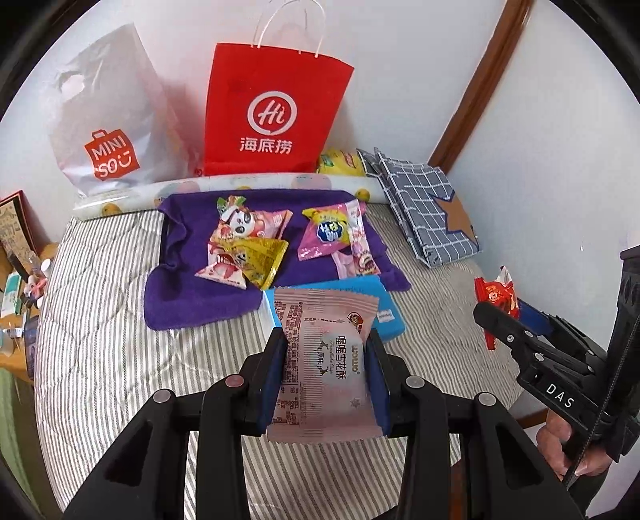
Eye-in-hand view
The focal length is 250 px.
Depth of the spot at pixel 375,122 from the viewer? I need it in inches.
About 21.6 in from the camera.
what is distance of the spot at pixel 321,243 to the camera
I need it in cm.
36.1 cm.
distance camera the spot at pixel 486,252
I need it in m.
I'd say 0.616 m.
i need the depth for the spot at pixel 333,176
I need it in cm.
I'd estimate 47.1 cm.
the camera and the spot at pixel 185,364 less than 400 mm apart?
Yes.
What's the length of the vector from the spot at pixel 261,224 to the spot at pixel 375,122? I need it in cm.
Roughly 46.4 cm in a straight line.
